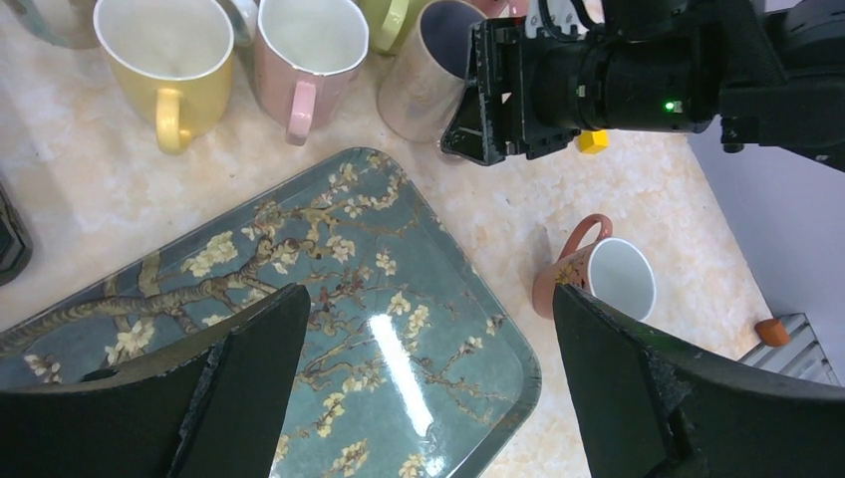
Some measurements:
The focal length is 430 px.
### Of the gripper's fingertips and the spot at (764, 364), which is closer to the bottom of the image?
The spot at (764, 364)

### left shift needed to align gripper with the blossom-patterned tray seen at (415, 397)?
Yes

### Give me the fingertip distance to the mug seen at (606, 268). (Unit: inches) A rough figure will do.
13

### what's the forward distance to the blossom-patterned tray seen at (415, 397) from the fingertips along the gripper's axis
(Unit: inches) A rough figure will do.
2

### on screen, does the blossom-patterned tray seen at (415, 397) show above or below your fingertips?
Below

